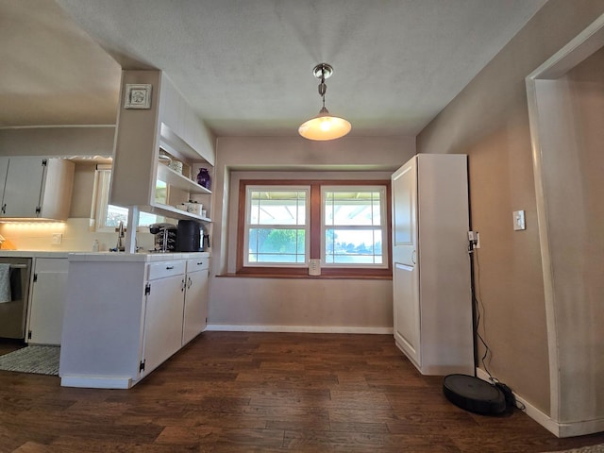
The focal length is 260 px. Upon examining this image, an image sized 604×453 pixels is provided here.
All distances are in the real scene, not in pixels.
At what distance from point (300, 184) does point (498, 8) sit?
8.40ft

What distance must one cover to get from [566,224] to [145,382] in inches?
115

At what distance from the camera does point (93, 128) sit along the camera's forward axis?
126 inches

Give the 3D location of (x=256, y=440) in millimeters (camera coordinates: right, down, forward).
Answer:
(-240, 1121, 1367)

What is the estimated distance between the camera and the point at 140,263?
74.7 inches

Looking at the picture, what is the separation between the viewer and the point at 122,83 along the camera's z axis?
215cm

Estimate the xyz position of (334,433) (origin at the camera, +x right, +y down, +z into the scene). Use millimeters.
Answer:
(178, 1134, 1427)

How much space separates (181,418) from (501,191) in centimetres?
257

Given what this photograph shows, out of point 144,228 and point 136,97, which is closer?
point 136,97

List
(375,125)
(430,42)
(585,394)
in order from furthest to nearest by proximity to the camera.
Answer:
(375,125)
(430,42)
(585,394)

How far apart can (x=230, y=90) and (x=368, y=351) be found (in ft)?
9.39

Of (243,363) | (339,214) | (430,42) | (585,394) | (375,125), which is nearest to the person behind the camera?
(585,394)

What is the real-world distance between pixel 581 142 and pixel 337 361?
232 centimetres

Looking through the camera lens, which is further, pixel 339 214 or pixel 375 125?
pixel 339 214

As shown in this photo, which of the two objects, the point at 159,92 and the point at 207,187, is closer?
the point at 159,92

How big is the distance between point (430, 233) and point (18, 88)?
4059mm

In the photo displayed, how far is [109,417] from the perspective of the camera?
152 centimetres

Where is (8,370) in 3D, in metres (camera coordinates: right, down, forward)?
(-2.32, 1.14, 2.06)

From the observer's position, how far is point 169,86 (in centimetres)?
229

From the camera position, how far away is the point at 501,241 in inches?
73.2

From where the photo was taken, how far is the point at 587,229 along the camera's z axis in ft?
4.81

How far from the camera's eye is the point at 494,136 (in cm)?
194

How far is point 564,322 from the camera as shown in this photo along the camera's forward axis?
1426mm
